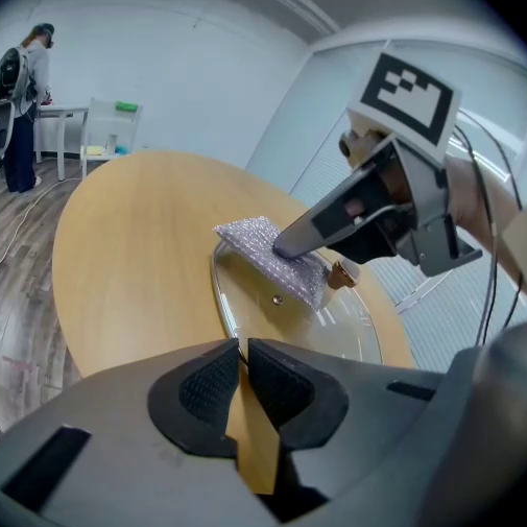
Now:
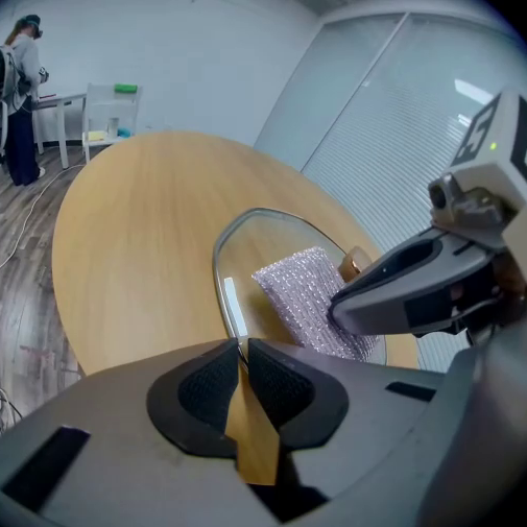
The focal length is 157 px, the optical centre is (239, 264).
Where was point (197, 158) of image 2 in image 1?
[194, 177]
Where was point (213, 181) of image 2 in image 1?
[209, 198]
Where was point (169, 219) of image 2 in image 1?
[169, 231]
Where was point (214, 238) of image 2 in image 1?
[211, 250]
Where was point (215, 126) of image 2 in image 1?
[209, 149]
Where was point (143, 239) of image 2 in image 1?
[144, 247]
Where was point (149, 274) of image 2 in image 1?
[149, 280]
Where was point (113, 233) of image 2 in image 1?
[114, 239]
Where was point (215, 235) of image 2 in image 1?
[212, 247]
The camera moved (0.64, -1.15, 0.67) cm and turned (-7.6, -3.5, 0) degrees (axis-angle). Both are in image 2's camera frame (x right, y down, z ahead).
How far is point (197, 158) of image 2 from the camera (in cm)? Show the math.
Same point in image 1: (194, 177)
Lens distortion: too large to triangulate
Estimated depth ≈ 30.1 cm
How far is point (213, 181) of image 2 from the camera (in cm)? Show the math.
Same point in image 1: (209, 198)
Lens distortion: too large to triangulate
Estimated depth ≈ 25.8 cm
